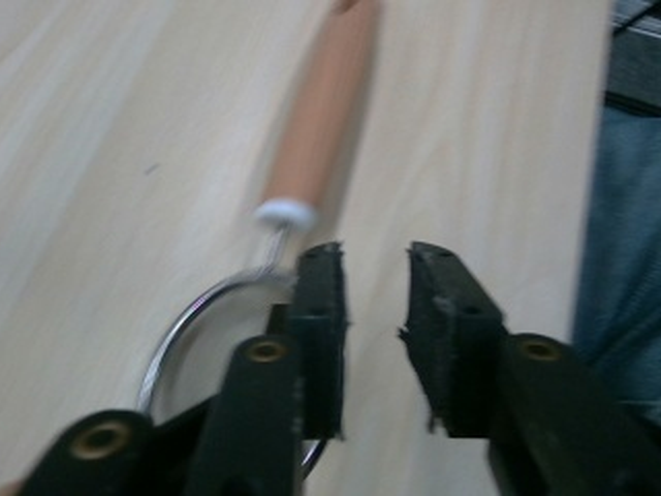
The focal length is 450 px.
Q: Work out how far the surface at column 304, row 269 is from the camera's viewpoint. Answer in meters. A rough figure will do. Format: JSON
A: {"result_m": 0.10}
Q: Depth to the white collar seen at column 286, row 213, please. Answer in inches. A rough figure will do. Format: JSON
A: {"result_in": 8}
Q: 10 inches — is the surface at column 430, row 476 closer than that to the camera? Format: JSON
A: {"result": true}
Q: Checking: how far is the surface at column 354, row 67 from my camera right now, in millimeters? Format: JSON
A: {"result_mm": 233}
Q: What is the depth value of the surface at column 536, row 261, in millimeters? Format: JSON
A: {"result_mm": 232}
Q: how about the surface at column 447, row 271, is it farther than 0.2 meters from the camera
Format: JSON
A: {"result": false}
